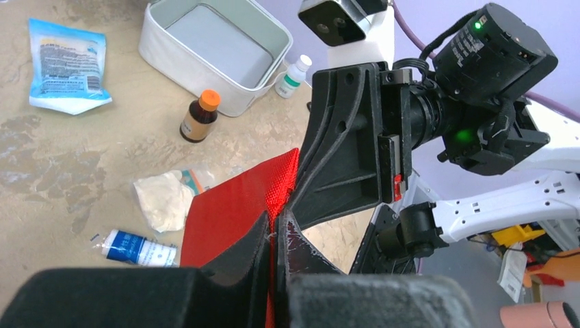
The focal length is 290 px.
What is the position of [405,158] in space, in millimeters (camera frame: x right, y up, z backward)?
(80, 6, -211)

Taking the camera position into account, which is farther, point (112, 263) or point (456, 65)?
point (112, 263)

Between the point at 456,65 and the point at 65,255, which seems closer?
the point at 456,65

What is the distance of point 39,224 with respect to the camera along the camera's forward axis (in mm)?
336

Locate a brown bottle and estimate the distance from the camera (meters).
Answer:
(200, 117), 0.445 meters

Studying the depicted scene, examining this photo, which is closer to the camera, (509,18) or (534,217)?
(509,18)

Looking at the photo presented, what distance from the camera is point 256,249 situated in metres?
0.093

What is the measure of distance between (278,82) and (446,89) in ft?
1.509

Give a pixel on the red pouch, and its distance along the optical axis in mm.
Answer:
[232,205], 175 mm

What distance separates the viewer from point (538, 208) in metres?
0.411

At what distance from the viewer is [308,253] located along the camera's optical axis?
0.092m

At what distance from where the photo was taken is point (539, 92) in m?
0.568

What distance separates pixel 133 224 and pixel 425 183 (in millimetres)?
726

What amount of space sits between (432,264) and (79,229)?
68.4 cm

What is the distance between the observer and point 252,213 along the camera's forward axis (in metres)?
0.154

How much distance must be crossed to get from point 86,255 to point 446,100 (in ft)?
1.385

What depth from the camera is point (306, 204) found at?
7.78 inches

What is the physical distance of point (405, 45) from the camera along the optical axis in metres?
0.637

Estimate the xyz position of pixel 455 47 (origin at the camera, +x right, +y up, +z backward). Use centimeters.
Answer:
(12.3, 9.2, -22.4)
